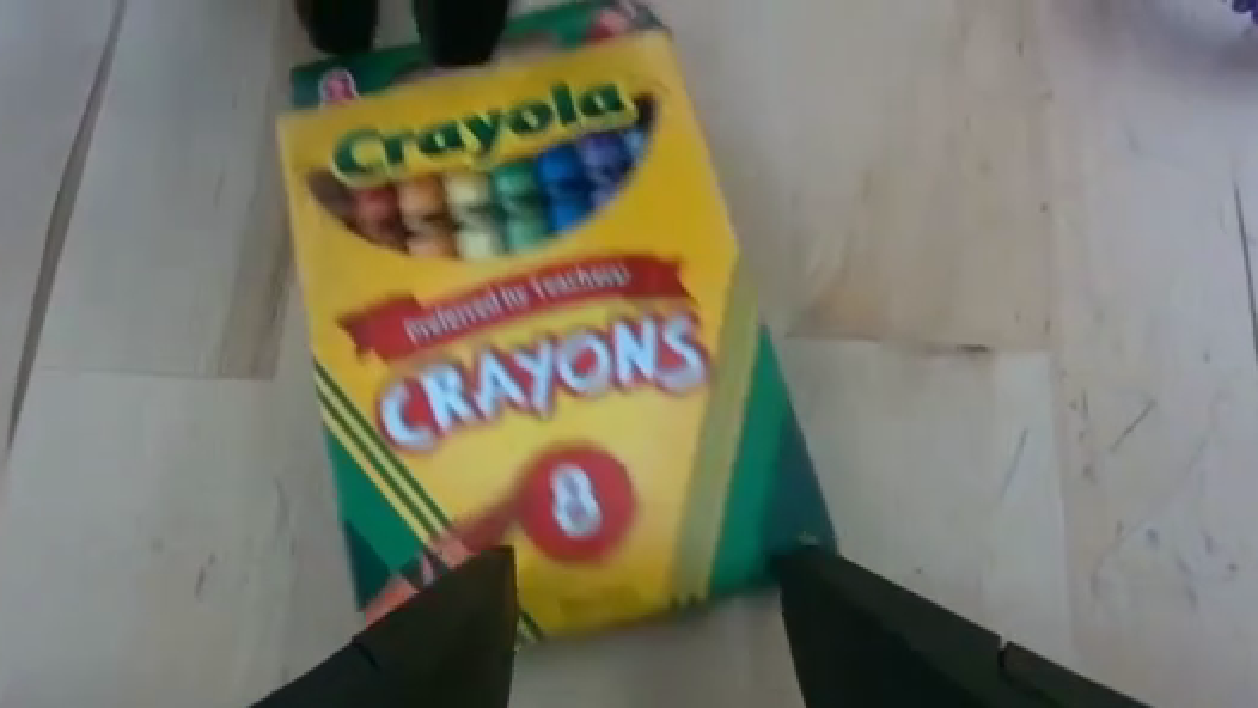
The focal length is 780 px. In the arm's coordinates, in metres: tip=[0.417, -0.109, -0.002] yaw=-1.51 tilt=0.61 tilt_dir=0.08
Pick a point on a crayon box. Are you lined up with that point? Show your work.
Crayon box: at (558, 417)
Spot straight below the gripper: (654, 572)
Error right in the image ≈ -0.014 m
Error up in the image ≈ 0.022 m
Image right, in the arm's axes = (cos(yaw), sin(yaw)) = (cos(-1.51), sin(-1.51)) = (0.061, -0.998)
Image up, in the arm's axes = (-sin(yaw), cos(yaw)) = (0.998, 0.061)
Move = error right × image right + error up × image up = -0.014 × (0.061, -0.998) + 0.022 × (0.998, 0.061) = (0.021, 0.015) m
New position = tip + move = (0.417, -0.109) + (0.021, 0.015) = (0.438, -0.094) m
Length of the move = √(0.021² + 0.015²) = 0.026 m
Lined up (within 0.02 m)? 0.026 ≥ 0.02, so no
